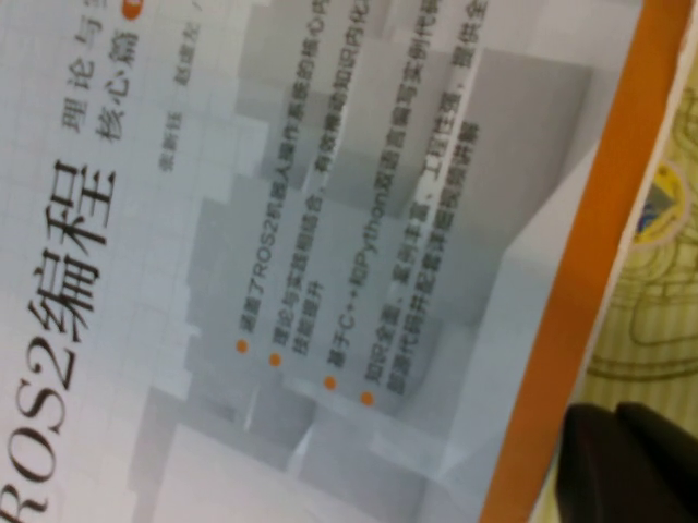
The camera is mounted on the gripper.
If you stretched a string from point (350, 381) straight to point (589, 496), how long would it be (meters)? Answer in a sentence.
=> distance from point (350, 381) to point (589, 496) is roughly 0.046 m
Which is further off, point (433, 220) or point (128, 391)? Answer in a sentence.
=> Checking point (433, 220) against point (128, 391), the farther from the camera turns out to be point (128, 391).
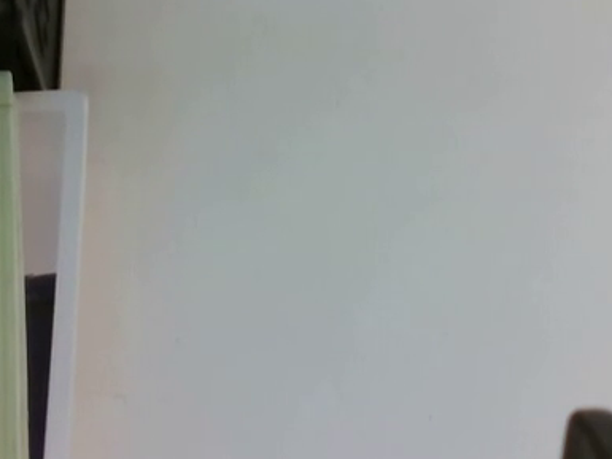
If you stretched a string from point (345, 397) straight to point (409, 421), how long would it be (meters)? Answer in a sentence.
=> distance from point (345, 397) to point (409, 421) is roughly 0.027 m
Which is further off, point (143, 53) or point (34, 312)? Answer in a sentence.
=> Checking point (143, 53) against point (34, 312), the farther from the camera turns out to be point (143, 53).
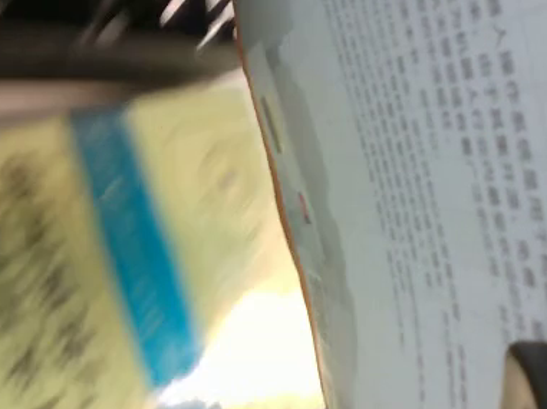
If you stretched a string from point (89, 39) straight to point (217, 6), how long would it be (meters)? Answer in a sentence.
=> distance from point (89, 39) to point (217, 6) is roughly 0.106 m
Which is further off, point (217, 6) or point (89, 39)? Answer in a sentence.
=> Checking point (217, 6) against point (89, 39), the farther from the camera turns out to be point (217, 6).
